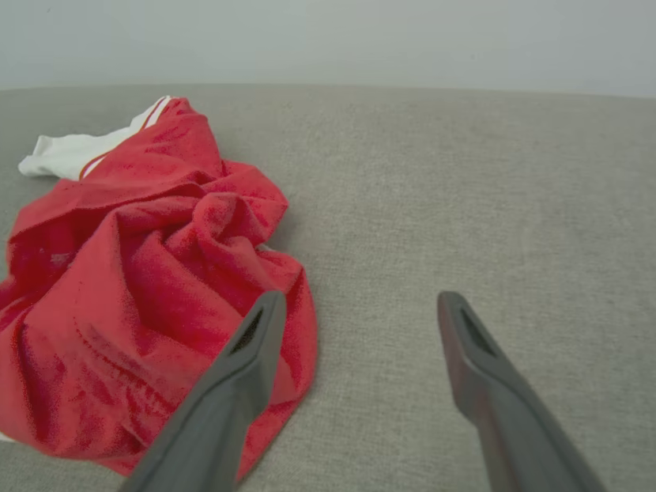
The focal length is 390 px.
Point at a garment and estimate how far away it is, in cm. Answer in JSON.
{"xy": [118, 292], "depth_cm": 14.3}
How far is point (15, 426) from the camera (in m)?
0.140
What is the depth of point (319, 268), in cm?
23.3
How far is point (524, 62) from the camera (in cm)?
50.0
